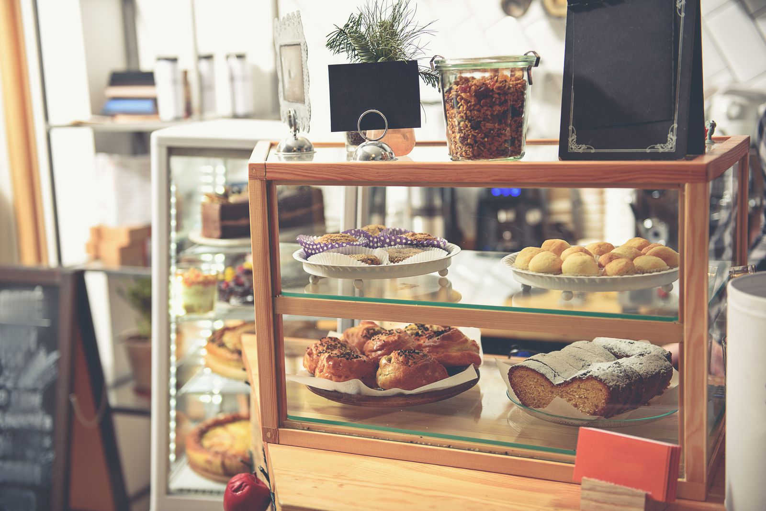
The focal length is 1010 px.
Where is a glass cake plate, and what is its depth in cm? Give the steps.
Pixel: (601, 421)
Edge pixels: (509, 415), (677, 411)
Apparent span = √((677 − 509)² + (415 − 411)²) = 168 px
Actual span ≈ 27.2 cm
Depth = focal length × actual span ÷ apparent span = 1010 × 27.2 ÷ 168 = 163.5 cm
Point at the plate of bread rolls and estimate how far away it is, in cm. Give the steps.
Pixel: (391, 364)
Edge pixels: (286, 375), (482, 358)
Apparent span = √((482 − 286)² + (375 − 358)²) = 197 px
Actual span ≈ 34.6 cm
Depth = focal length × actual span ÷ apparent span = 1010 × 34.6 ÷ 197 = 177.4 cm
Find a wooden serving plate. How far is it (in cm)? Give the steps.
Pixel: (395, 399)
Edge pixels: (312, 392), (478, 381)
Apparent span = √((478 − 312)² + (392 − 381)²) = 166 px
Actual span ≈ 28.6 cm
Depth = focal length × actual span ÷ apparent span = 1010 × 28.6 ÷ 166 = 174.0 cm
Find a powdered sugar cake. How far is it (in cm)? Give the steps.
Pixel: (593, 375)
Edge pixels: (509, 382), (672, 370)
Apparent span = √((672 − 509)² + (382 − 370)²) = 163 px
Actual span ≈ 26.5 cm
Depth = focal length × actual span ÷ apparent span = 1010 × 26.5 ÷ 163 = 164.2 cm
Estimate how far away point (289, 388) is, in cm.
179.2
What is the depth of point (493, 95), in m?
1.554
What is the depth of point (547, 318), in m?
1.545
